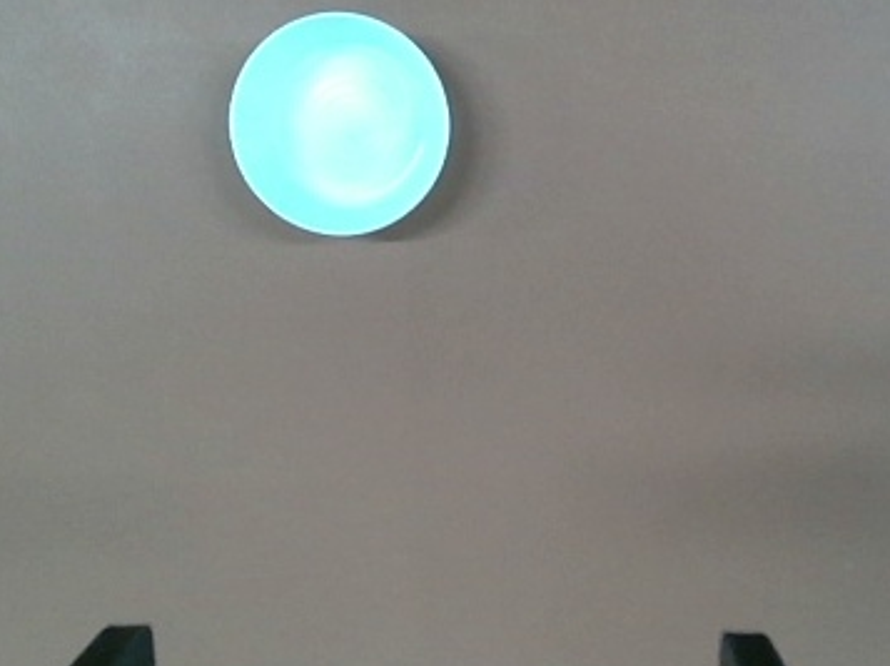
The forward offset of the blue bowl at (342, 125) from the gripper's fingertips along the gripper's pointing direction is 16.1 in.
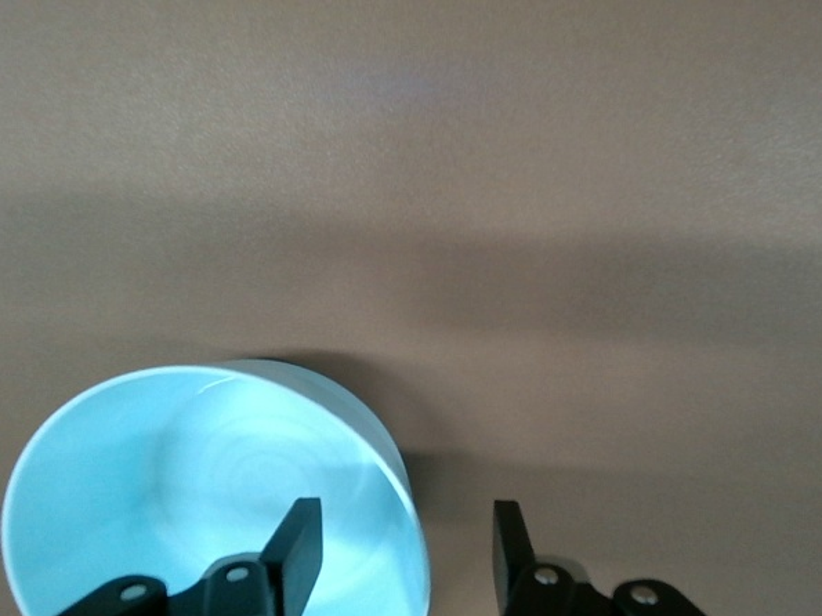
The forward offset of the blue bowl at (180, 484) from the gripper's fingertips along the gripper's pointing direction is 0.9 in.
